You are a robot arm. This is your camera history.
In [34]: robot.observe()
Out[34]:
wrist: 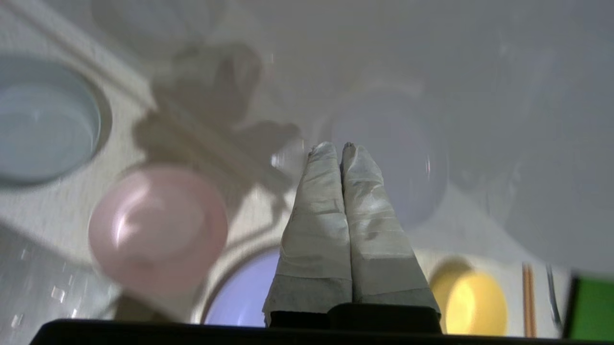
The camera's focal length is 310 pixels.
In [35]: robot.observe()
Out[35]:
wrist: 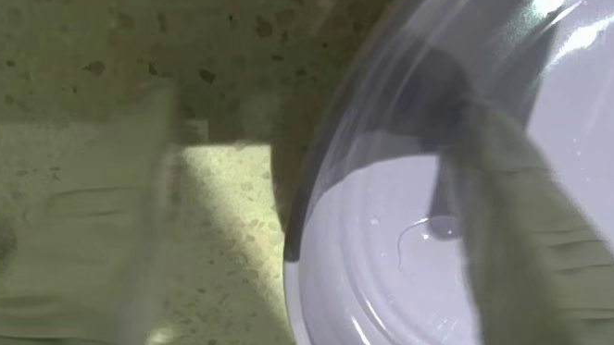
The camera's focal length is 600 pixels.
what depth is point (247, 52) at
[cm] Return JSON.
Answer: {"result_cm": 12.5}
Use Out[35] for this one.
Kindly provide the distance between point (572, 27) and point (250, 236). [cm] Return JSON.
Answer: {"result_cm": 9.0}
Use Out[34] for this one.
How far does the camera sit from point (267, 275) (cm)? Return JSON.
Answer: {"result_cm": 36.6}
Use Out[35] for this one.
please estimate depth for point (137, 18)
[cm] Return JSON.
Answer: {"result_cm": 11.7}
